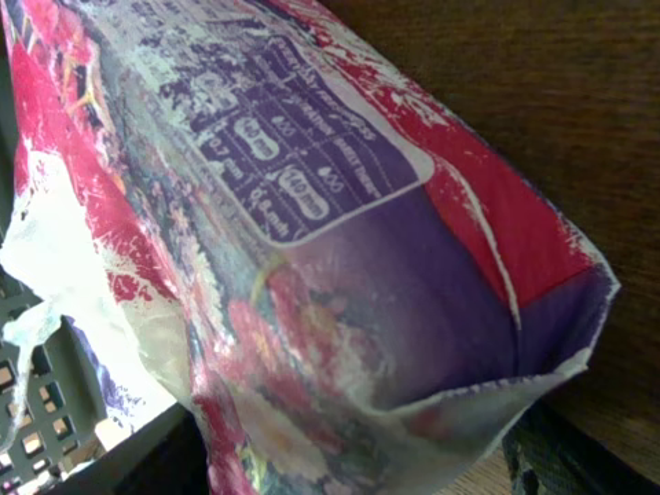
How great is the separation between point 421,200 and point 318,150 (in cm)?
1.6

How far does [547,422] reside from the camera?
0.236ft

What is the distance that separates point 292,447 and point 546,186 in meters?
0.059

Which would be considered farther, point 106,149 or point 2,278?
point 2,278

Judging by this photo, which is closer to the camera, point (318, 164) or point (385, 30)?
point (318, 164)

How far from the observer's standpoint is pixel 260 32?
7.3 centimetres

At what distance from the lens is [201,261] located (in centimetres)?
6.6

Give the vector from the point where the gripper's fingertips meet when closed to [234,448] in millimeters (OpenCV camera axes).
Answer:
(-22, -2, -21)

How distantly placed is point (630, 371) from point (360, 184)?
0.057 m

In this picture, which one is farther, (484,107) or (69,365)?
(69,365)

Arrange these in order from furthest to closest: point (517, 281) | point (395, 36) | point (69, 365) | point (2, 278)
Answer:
1. point (69, 365)
2. point (2, 278)
3. point (395, 36)
4. point (517, 281)

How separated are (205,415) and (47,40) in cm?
7.0

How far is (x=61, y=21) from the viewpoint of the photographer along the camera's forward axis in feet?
0.250

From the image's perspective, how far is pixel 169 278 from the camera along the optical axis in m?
0.076

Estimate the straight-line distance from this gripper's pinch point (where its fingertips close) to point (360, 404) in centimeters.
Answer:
4.2

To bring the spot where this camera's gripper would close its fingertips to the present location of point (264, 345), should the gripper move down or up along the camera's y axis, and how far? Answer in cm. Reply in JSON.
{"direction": "up", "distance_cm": 2.1}

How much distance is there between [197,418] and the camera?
7.8 cm

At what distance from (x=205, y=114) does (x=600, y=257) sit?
6.3 centimetres

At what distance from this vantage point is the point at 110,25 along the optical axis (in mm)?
72

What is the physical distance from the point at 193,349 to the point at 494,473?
3.00 inches

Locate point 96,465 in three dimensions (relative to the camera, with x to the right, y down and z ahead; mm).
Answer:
(-33, 31, 65)

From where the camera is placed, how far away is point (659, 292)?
0.066 m

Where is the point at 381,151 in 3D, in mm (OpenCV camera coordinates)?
(7, -14, 63)

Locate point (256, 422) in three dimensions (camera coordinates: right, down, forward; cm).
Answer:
(-1.1, 2.6, 6.7)

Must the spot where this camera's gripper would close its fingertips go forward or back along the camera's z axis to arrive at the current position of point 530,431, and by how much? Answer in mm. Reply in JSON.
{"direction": "back", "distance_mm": 19}

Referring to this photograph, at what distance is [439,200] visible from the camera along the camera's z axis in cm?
6.2

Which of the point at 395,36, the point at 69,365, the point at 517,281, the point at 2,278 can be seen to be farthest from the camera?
the point at 69,365
